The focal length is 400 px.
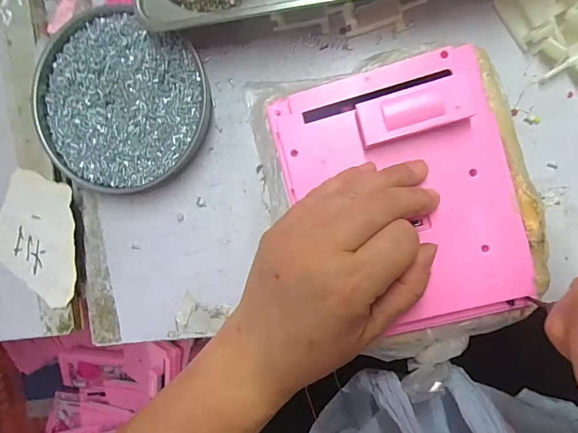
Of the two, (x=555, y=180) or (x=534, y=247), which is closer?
(x=534, y=247)

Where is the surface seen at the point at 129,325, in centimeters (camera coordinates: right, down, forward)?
(-13.3, 9.0, 32.9)

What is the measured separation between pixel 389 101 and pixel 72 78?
247 mm

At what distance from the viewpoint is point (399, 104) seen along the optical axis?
216 mm

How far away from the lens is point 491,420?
0.233 meters

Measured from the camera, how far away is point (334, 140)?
0.239m

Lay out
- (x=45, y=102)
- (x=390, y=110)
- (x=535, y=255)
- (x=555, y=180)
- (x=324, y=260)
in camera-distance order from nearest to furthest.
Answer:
(x=324, y=260), (x=390, y=110), (x=535, y=255), (x=555, y=180), (x=45, y=102)

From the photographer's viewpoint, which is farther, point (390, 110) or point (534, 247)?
point (534, 247)

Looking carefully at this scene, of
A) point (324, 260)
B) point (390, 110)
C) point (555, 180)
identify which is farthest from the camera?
point (555, 180)

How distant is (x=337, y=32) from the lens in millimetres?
292

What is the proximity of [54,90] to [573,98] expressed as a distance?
1.254ft

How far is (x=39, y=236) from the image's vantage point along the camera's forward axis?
1.044 feet

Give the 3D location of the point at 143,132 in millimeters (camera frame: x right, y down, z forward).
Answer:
(-114, -66, 310)

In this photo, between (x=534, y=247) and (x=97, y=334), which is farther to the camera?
(x=97, y=334)

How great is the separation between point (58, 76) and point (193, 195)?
0.139 metres

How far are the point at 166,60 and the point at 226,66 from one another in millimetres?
45

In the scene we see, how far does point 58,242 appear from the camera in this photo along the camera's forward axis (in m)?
0.314

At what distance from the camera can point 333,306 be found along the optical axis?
18.0 cm

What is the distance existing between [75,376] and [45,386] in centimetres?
29.4

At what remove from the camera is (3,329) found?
13.00 inches

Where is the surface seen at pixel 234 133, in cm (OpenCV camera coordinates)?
(-4.2, -6.5, 30.8)

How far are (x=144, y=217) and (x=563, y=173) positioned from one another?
312 millimetres

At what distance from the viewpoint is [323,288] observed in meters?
0.181
